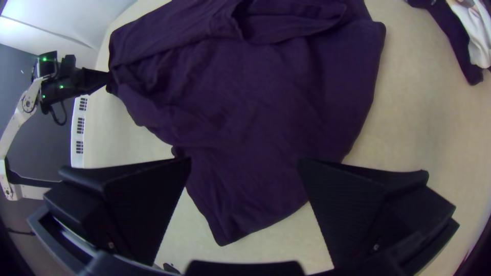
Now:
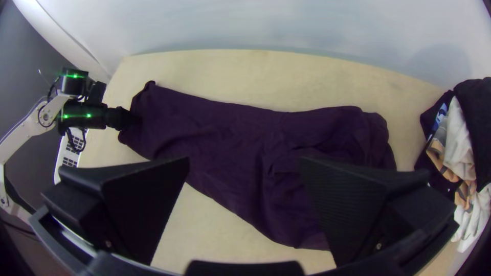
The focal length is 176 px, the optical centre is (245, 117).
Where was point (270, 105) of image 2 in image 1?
out of view
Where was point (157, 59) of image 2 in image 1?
[133, 7]
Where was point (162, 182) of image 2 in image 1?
on the gripper
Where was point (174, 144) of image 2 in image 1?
[144, 41]
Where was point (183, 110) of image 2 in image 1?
[151, 17]
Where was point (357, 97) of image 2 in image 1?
out of view
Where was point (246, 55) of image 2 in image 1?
out of view
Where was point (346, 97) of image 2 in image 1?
out of view
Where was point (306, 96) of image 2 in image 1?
out of view
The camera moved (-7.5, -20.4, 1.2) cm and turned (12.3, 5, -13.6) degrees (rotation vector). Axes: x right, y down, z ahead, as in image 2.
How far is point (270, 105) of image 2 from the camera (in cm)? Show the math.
Match in image 1: out of view, so can't triangulate
Estimated depth ≈ 31.2 cm
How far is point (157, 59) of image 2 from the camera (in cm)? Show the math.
Match in image 1: (133, 7)
Lens distortion: too large to triangulate
Estimated depth ≈ 48.1 cm
